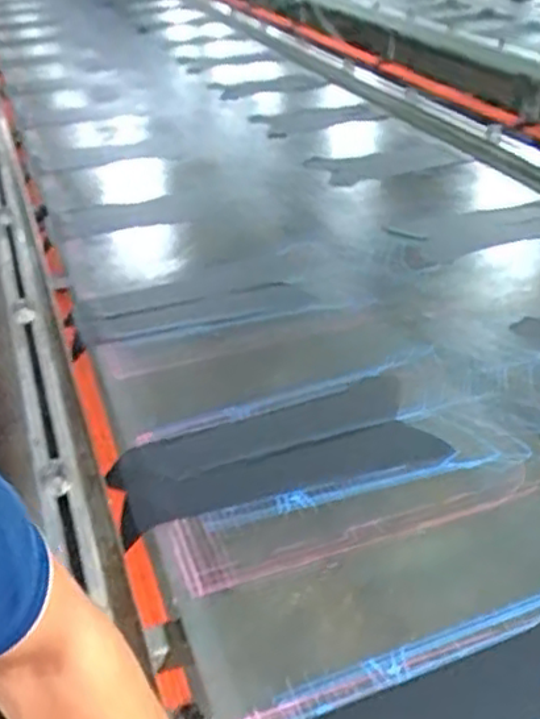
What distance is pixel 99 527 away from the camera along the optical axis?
1016 mm

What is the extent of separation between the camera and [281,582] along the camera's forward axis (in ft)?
3.027

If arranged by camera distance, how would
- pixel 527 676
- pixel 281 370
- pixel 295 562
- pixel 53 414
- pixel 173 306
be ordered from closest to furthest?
pixel 527 676 < pixel 295 562 < pixel 53 414 < pixel 281 370 < pixel 173 306

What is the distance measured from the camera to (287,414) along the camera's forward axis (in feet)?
4.036

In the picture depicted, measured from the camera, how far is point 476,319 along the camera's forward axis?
151.5cm

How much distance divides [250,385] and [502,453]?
46.6 cm

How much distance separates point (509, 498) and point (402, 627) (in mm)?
229

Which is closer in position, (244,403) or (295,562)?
(295,562)

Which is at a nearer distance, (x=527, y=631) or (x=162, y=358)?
(x=527, y=631)

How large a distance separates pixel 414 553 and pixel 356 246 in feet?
3.667

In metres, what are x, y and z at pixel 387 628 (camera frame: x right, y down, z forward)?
(0.134, 0.306, 0.882)

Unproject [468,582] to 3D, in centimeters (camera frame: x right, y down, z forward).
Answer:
(23.5, 26.5, 92.1)

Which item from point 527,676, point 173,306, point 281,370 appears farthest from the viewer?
point 173,306

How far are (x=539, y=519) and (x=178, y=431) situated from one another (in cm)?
55.2

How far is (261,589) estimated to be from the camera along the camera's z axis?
91.9cm

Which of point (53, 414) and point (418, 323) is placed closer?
point (53, 414)

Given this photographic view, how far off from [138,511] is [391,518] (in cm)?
34.8

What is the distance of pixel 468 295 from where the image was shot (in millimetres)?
1628

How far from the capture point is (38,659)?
48.7 centimetres

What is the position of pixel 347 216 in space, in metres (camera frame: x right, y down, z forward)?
(0.210, -0.386, 2.169)

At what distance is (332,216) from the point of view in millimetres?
2247

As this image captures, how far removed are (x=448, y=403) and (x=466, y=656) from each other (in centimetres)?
47.8

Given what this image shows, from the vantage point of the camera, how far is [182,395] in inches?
52.28
